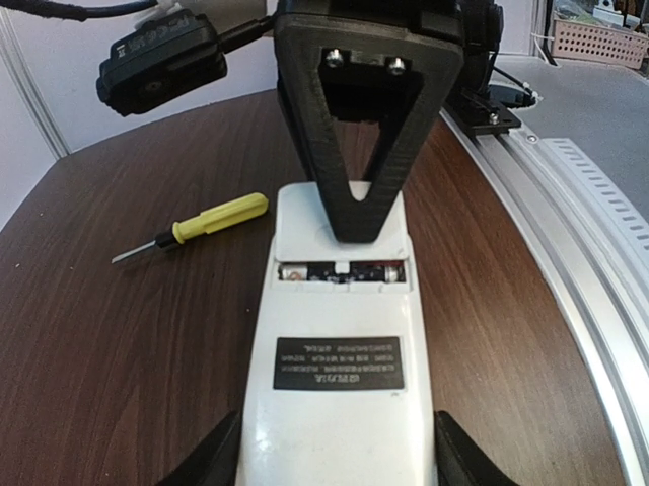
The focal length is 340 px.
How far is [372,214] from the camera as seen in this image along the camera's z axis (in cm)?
11.7

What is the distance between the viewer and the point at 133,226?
0.997 feet

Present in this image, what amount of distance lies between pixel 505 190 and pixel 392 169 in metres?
0.189

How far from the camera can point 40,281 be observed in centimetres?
27.4

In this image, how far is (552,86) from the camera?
0.398 metres

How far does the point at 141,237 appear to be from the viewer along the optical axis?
0.289 m

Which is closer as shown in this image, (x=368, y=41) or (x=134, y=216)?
(x=368, y=41)

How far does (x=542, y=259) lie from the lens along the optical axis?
20.4 centimetres

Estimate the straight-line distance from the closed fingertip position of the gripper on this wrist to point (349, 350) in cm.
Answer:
2.5

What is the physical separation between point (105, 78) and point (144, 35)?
0.022m

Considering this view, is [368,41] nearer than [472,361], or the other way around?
[368,41]

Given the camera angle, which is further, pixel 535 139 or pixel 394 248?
pixel 535 139

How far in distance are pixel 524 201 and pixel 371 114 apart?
17.1cm

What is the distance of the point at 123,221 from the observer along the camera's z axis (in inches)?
12.43

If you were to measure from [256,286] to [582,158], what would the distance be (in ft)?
1.075

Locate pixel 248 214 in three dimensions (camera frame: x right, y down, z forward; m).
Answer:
(-0.068, -0.032, 0.270)

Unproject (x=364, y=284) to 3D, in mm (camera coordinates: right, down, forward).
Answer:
(10, 10, 112)

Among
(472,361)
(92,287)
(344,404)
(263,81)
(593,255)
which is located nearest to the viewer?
(344,404)

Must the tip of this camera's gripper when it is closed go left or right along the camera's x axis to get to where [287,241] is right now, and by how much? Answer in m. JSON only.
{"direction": "left", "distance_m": 0.018}

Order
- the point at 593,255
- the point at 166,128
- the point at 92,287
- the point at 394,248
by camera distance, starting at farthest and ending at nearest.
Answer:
the point at 166,128 > the point at 92,287 > the point at 593,255 > the point at 394,248

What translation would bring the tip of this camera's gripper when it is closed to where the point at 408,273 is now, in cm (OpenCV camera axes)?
(2.4, -4.6, 2.2)

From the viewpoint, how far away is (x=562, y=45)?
48.2cm

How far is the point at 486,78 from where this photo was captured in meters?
0.340

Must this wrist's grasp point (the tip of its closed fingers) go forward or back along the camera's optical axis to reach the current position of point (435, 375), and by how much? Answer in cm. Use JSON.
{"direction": "forward", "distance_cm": 7.3}

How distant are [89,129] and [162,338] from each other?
24.78 inches

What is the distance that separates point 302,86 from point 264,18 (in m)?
0.053

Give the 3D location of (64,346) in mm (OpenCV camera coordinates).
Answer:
(-218, 76, 211)
